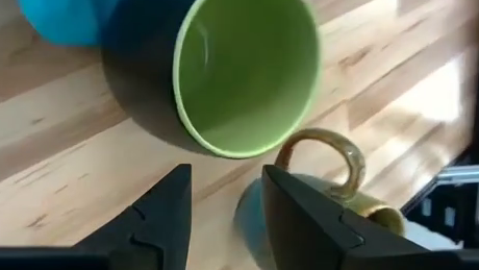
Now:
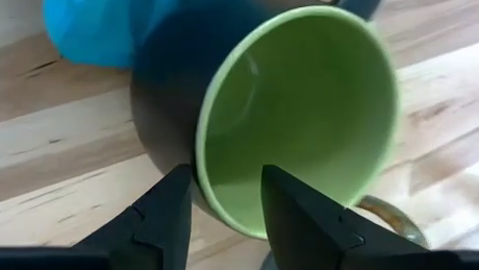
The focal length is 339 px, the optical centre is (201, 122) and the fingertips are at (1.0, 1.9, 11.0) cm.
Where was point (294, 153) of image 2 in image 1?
[250, 98]
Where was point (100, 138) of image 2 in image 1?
[78, 113]
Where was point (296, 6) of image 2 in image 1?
out of view
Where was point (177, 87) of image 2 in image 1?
[149, 54]
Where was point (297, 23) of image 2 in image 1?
out of view
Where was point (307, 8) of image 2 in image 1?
out of view
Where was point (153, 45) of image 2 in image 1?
[117, 21]
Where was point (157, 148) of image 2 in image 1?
[140, 111]
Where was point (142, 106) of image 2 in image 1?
[117, 74]
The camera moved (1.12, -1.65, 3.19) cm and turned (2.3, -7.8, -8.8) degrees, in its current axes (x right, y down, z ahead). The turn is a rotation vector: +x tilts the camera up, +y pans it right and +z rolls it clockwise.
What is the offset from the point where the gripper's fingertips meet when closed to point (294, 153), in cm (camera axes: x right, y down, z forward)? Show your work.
In image 1: (250, 98)
Lens distortion: small
Corrected for the turn = (250, 98) rotated by (-2.3, 7.8, 8.8) degrees = (300, 123)
Parallax in y = 123 - 153 = -30 px
Pixels from centre = 123 - 122 = 1 px
Depth = (focal length × move down - pixels from centre × move ahead) / parallax = (339 × (-1.65) - 1 × 3.19) / (-30) = (-559.35 - 3.19) / (-30) = -562.54 / (-30) = 18.8 cm
Right of the camera = (x - centre x) × depth / focal length = (294 - 201) × 18.8 / 339 = 5.2 cm
Down from the camera = (y - centre y) × depth / focal length = (153 - 122) × 18.8 / 339 = 1.7 cm
Offset = (right, down, depth) - fingertips = (5.2, 1.7, 18.8) - (1.0, 1.9, 11.0) = (4.2, -0.2, 7.8) cm
Would the fingertips close on that exact spot? no
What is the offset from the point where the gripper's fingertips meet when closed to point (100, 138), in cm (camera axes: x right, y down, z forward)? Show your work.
In image 1: (78, 113)
Lens distortion: small
Corrected for the turn = (78, 113) rotated by (-2.3, 7.8, 8.8) degrees = (130, 112)
Parallax in x = 130 - 100 = 30 px
Pixels from centre = 130 - 201 = -71 px
Depth = (focal length × move right - pixels from centre × move ahead) / parallax = (339 × 1.12 - (-71) × 3.19) / 30 = (379.68 - (-226.49)) / 30 = 606.17 / 30 = 20.2 cm
Right of the camera = (x - centre x) × depth / focal length = (100 - 201) × 20.2 / 339 = -6.0 cm
Down from the camera = (y - centre y) × depth / focal length = (138 - 122) × 20.2 / 339 = 1.0 cm
Offset = (right, down, depth) - fingertips = (-6.0, 1.0, 20.2) - (1.0, 1.9, 11.0) = (-7.0, -0.9, 9.2) cm
Would the fingertips close on that exact spot? no
